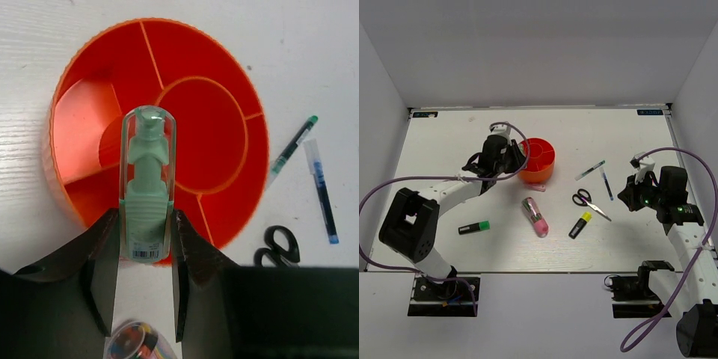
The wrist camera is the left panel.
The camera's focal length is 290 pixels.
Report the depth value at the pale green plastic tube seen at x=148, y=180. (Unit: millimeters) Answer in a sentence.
The camera sees the pale green plastic tube seen at x=148, y=180 at a depth of 132 millimetres.
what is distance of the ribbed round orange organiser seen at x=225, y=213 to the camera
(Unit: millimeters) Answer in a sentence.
The ribbed round orange organiser seen at x=225, y=213 sits 212 millimetres from the camera.
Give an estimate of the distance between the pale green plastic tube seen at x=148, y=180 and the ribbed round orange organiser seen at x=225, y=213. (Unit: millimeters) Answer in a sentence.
The ribbed round orange organiser seen at x=225, y=213 lies at a distance from the pale green plastic tube seen at x=148, y=180 of about 95 millimetres.
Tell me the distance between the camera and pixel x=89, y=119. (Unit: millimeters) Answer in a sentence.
By my estimate, pixel x=89, y=119 is 239 millimetres from the camera.
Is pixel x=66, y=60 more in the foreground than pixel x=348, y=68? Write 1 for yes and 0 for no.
1
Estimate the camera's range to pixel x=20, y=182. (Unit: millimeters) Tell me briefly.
The z-distance from the camera to pixel x=20, y=182 is 216 millimetres.
